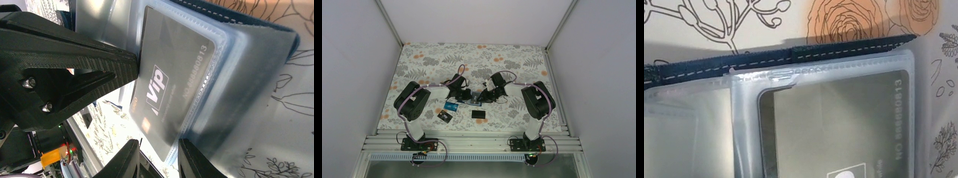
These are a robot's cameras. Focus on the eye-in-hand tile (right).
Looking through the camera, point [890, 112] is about 11.0 cm away.
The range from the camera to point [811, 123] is 9.6 cm.
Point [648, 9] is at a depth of 7.7 cm.
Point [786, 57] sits 10.2 cm from the camera.
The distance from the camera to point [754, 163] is 8.9 cm.
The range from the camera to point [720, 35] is 8.8 cm.
